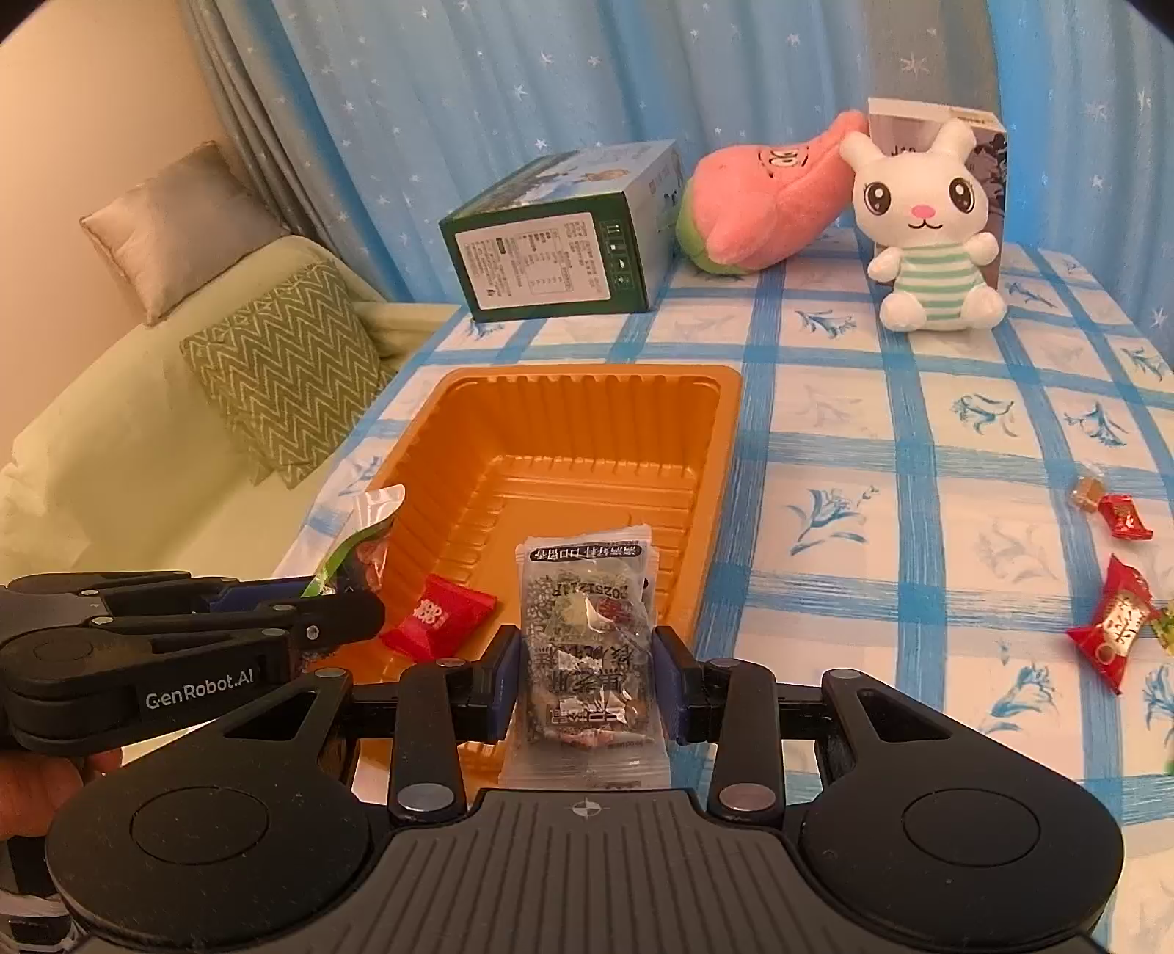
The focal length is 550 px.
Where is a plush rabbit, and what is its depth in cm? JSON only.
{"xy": [919, 203], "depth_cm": 32.7}
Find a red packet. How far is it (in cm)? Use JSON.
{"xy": [450, 610], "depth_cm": 30.2}
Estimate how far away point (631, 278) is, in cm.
48.7
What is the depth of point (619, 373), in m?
0.344
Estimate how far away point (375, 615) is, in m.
0.198
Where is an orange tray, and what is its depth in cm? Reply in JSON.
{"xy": [507, 455], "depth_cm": 41.4}
